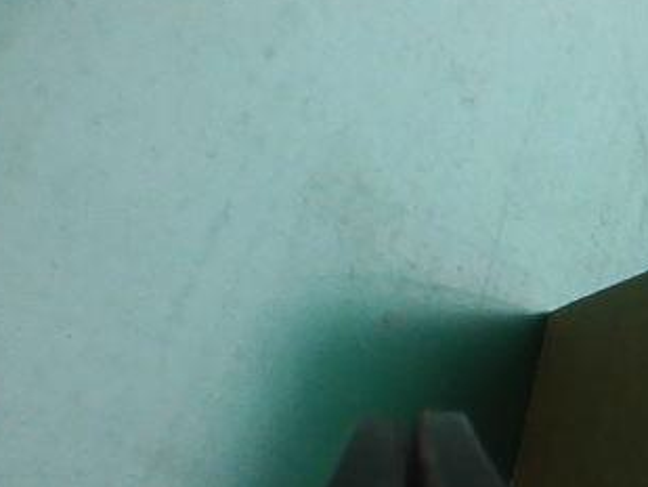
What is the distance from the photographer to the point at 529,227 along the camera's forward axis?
326 mm

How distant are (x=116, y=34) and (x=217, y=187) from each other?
43 millimetres

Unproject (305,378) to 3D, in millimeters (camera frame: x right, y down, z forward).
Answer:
(-5, 34, 265)

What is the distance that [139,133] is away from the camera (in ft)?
0.813

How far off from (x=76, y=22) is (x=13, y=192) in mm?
44

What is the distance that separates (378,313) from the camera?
283 millimetres

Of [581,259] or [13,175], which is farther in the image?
[581,259]

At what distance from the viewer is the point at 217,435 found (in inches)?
9.77

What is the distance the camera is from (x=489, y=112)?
0.324 meters

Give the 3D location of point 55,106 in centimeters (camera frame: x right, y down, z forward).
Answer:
(-6.0, -3.1, 23.6)

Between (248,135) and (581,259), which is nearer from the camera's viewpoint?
(248,135)

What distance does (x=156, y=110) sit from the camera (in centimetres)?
25.1

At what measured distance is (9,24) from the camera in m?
0.233

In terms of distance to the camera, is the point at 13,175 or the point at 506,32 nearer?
the point at 13,175

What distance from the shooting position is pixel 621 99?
36.7cm

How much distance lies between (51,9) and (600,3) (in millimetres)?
210

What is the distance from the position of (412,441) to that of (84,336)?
138 mm

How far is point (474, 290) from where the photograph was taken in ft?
1.007

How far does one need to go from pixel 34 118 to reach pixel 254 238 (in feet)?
0.199

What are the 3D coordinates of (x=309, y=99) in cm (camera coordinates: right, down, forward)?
(-0.4, -3.9, 28.0)

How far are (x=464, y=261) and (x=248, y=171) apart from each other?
0.254 feet
